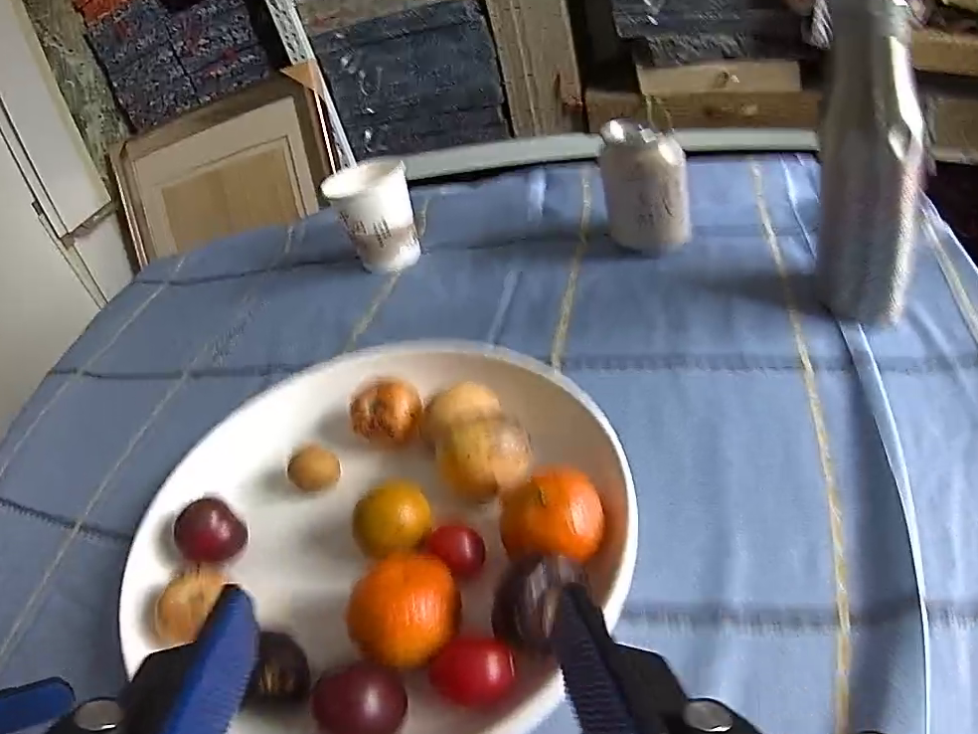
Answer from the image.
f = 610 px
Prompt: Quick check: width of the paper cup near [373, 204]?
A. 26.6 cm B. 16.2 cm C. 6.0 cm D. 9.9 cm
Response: C

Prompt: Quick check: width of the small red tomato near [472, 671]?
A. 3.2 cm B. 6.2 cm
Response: A

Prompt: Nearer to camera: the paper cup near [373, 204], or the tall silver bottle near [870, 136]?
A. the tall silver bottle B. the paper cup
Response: A

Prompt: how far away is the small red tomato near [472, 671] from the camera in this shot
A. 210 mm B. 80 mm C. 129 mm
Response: A

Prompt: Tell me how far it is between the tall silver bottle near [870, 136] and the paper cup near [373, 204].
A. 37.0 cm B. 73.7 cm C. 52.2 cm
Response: A

